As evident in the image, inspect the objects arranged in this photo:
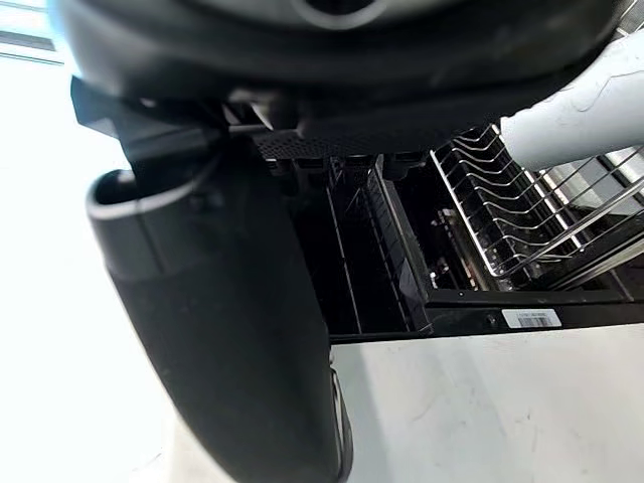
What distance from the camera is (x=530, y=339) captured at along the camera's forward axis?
0.753ft

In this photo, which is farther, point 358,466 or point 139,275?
point 358,466

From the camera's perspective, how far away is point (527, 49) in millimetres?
44

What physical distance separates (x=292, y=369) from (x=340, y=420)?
10.1 cm

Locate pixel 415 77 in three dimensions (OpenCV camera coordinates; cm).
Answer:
(1.3, -2.6, 4.6)

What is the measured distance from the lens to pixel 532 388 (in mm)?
204

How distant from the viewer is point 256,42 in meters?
0.040

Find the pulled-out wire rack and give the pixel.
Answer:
[503,221]

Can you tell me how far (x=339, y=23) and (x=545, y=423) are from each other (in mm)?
251

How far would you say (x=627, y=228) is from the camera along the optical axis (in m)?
0.246

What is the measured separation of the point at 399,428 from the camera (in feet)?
0.524

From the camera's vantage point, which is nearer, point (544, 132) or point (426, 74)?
point (426, 74)

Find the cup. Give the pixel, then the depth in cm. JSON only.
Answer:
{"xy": [574, 110], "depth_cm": 22.2}

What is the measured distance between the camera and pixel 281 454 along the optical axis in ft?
0.216

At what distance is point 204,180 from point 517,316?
26.6cm

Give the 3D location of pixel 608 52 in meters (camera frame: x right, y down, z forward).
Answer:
(0.188, -0.130, 0.199)

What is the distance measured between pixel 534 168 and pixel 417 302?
17.8 centimetres

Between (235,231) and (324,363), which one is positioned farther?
(324,363)

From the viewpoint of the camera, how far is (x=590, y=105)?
212 mm
